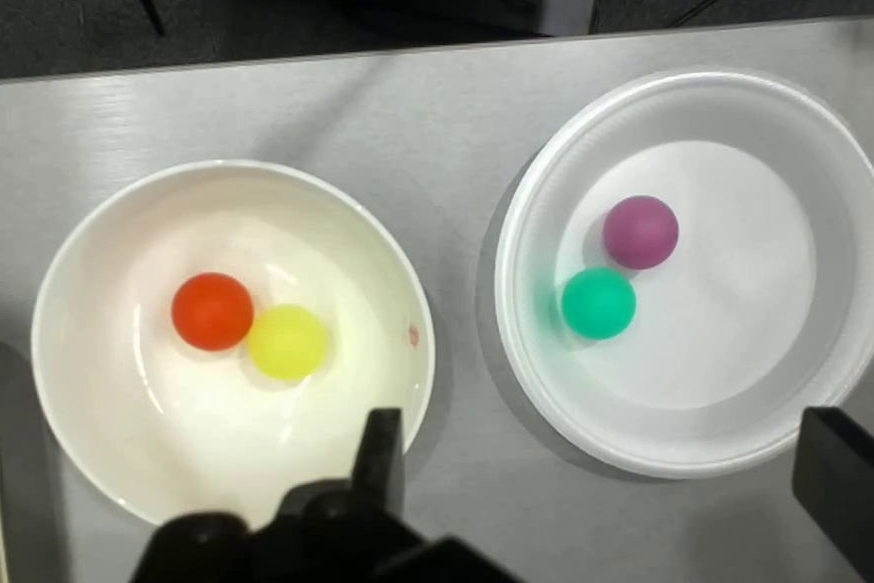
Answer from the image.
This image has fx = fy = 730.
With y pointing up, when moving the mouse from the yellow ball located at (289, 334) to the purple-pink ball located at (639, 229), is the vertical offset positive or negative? positive
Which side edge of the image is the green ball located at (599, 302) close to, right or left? right
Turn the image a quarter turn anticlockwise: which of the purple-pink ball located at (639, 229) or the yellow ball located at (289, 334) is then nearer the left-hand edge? the purple-pink ball
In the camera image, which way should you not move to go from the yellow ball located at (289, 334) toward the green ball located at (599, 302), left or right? left
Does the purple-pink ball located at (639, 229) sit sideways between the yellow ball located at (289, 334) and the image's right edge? yes
